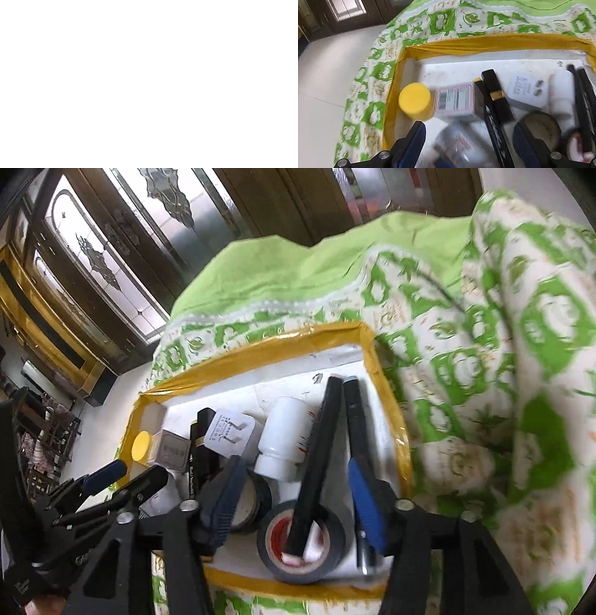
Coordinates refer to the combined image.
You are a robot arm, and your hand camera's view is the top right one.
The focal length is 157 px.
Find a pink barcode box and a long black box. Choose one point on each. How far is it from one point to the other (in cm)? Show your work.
Pink barcode box: at (455, 101), depth ≈ 16.1 cm
Long black box: at (498, 123), depth ≈ 17.2 cm
Difference across the image ≈ 5.4 cm
Depth difference = 17.2 − 16.1 = 1.1 cm
Distance = √(difference across the image² + depth difference²) = √(5.4² + 1.1²) = 5.5 cm
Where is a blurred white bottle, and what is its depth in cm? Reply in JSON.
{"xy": [467, 148], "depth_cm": 14.0}
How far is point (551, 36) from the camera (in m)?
0.195
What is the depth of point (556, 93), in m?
0.176
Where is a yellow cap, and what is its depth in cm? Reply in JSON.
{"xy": [414, 101], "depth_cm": 17.0}
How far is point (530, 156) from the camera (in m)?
0.080
